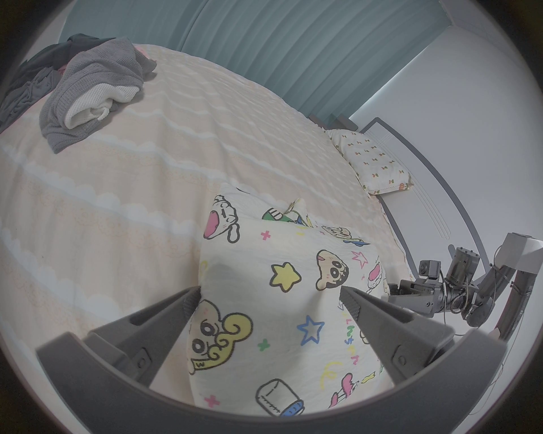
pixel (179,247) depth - 4.2 in.
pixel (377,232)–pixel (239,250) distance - 20.9 in.
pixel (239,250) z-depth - 3.9 in.
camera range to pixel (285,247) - 4.5 in.
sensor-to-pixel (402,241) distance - 27.7 in.
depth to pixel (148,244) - 3.6 in.
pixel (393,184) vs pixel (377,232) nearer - Pixel (377,232).
